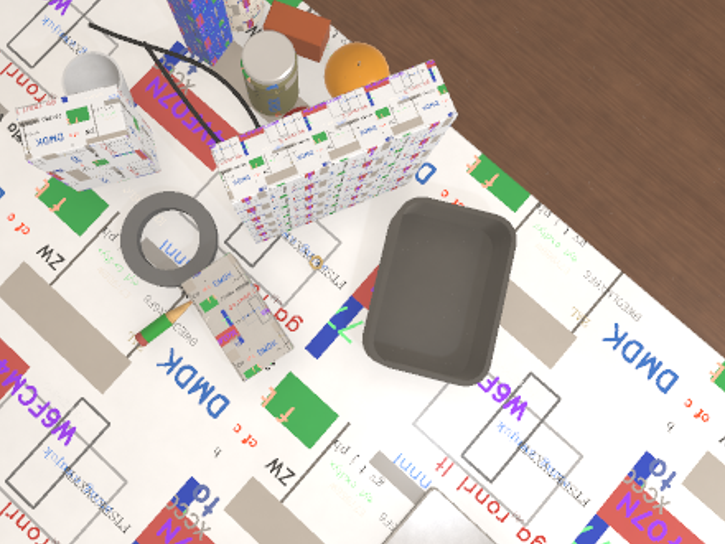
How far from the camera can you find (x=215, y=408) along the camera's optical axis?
2.789ft

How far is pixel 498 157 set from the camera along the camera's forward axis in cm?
164.0

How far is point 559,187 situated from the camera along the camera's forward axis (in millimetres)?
1645

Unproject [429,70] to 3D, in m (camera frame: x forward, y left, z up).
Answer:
(0.598, -0.056, 0.171)

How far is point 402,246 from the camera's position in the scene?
879mm

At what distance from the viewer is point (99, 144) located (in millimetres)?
700

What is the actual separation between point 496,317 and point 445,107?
0.938 ft

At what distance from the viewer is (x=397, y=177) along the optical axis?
80.0 cm

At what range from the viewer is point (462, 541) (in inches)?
33.45

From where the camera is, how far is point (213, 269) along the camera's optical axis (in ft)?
2.574

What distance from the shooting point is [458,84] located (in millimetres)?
1646

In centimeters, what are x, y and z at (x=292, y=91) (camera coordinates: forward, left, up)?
(82.0, 8.2, 21.2)

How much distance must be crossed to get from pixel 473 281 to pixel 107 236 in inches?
17.83

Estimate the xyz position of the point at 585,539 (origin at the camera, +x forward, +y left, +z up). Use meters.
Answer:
(0.873, -0.258, -0.310)
